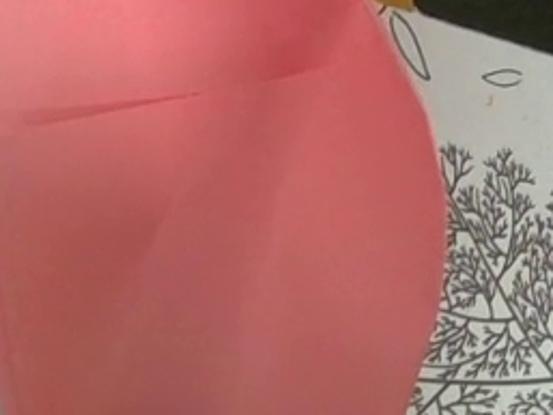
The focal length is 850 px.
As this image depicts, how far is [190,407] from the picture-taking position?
0.355 ft

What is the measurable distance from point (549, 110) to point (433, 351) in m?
0.043

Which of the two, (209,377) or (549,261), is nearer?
(209,377)

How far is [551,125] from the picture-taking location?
0.440 feet

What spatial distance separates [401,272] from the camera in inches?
4.71

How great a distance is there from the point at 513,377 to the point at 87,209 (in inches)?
2.74

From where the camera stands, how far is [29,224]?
0.332ft

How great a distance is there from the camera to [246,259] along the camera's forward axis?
0.362 feet

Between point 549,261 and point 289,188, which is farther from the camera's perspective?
point 549,261

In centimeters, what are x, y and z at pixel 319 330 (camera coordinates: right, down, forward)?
(0.6, 1.6, 11.4)

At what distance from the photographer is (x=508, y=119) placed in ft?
0.429

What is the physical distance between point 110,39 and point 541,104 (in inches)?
2.72

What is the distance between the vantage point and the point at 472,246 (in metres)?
0.128

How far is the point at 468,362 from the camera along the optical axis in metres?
0.127

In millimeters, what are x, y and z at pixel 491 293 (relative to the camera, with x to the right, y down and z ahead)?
(32, 13, 129)

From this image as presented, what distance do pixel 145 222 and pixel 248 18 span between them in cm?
3.0

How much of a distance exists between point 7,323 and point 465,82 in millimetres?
74

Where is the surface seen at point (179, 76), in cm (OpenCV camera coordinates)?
(-1.2, -1.7, 10.7)

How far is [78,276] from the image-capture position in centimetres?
10.3

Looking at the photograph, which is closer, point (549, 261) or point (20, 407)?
point (20, 407)

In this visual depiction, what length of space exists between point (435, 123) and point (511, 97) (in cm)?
1.5
